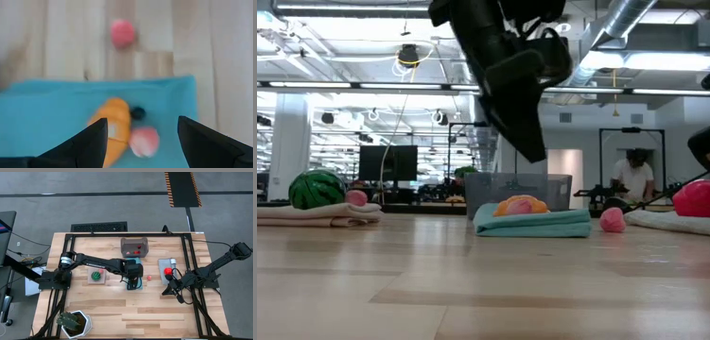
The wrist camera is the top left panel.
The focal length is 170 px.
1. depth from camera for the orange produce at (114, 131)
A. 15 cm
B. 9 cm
A
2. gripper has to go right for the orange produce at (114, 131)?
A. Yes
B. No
B
